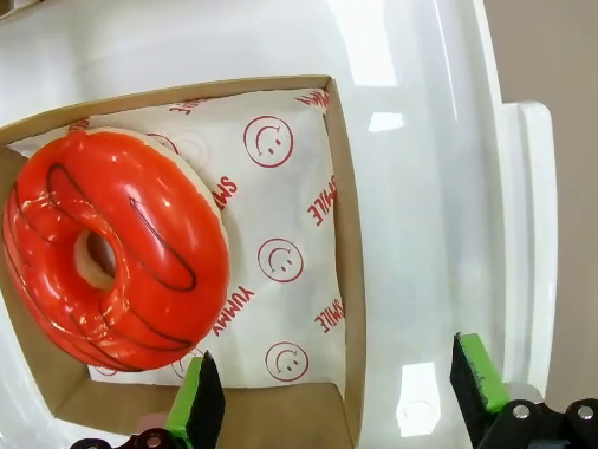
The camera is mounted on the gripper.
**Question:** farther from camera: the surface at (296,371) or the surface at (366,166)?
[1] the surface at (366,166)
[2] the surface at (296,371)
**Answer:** 2

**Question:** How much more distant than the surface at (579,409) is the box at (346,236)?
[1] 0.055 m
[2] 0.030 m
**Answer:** 1

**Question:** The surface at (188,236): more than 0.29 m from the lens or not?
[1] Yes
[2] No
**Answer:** 2

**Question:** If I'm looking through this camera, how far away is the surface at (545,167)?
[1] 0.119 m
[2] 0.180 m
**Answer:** 1

